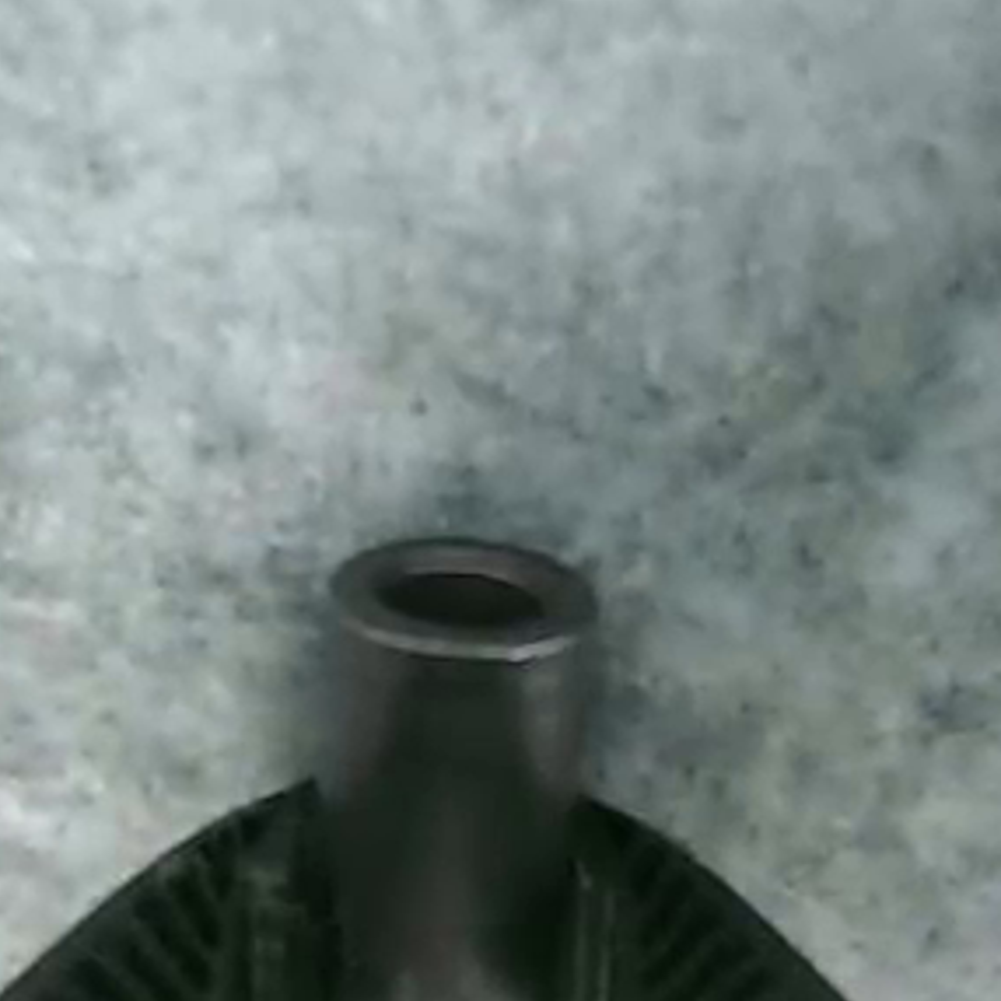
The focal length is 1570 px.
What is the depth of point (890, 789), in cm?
11.9
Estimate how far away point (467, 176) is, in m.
0.102
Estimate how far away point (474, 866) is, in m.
0.106
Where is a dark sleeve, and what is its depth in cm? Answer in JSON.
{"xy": [456, 750], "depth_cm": 10.1}
